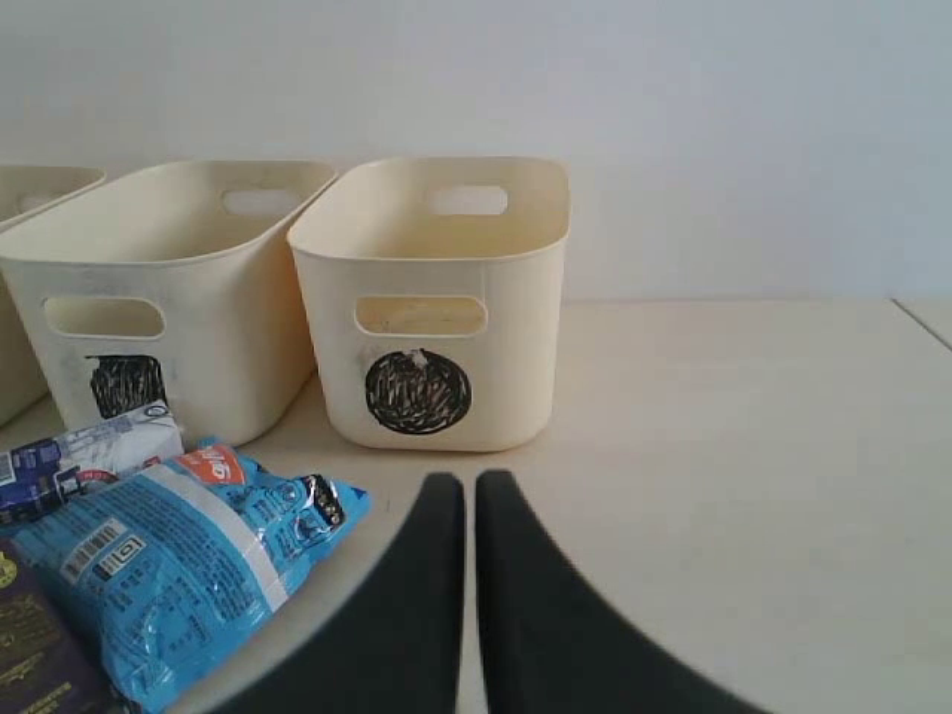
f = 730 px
Q: What is the separation between the fingertips and the dark purple carton at <48, 677>?
A: 27.2 centimetres
